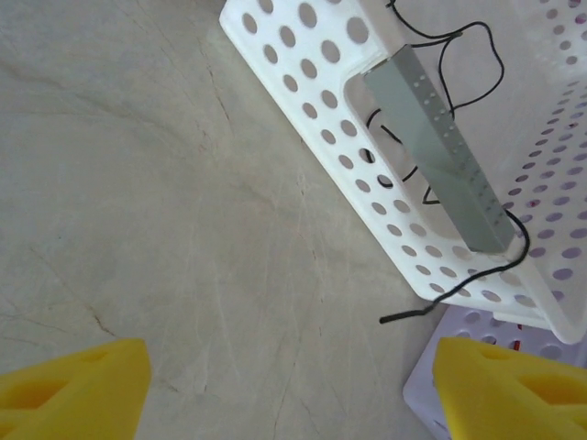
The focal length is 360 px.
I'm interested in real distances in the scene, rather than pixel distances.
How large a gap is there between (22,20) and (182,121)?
64mm

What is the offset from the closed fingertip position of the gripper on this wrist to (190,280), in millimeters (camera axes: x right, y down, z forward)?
(-42, -10, 59)

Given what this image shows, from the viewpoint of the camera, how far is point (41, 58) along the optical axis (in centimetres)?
13.1

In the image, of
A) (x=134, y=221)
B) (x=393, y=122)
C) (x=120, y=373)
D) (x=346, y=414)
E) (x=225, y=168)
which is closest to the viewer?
(x=120, y=373)

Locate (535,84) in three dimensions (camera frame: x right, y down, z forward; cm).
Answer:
(21.6, -11.9, 31.1)

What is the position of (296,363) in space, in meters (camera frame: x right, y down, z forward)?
(0.004, 0.069, 0.174)

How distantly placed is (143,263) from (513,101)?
305 millimetres

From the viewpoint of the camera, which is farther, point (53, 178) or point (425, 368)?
point (425, 368)

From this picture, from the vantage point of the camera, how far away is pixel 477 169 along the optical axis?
0.395 ft

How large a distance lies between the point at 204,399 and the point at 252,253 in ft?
0.213

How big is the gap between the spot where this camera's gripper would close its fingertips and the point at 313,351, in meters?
0.092

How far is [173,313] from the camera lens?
0.147 m

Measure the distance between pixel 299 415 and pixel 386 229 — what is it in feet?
0.333

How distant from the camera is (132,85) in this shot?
146mm

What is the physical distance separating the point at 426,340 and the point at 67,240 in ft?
0.658

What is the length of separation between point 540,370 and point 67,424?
0.090m

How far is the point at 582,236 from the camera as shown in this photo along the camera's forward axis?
184 mm

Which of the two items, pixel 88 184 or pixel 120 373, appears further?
pixel 88 184

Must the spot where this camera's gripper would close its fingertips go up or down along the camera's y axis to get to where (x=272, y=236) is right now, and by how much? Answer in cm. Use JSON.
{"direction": "up", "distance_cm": 2.8}

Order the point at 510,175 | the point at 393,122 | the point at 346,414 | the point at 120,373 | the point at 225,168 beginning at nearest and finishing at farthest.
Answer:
the point at 120,373 < the point at 393,122 < the point at 225,168 < the point at 346,414 < the point at 510,175

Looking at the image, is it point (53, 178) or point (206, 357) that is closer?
point (53, 178)

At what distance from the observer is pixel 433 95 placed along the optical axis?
4.39 inches

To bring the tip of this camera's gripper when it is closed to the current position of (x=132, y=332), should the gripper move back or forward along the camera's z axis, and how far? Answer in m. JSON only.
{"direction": "forward", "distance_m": 0.046}

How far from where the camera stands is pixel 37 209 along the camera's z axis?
127mm

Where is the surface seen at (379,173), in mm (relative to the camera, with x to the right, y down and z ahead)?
(40, -21, 158)

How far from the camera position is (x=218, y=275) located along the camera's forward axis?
0.519 feet

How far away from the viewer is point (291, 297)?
0.176 metres
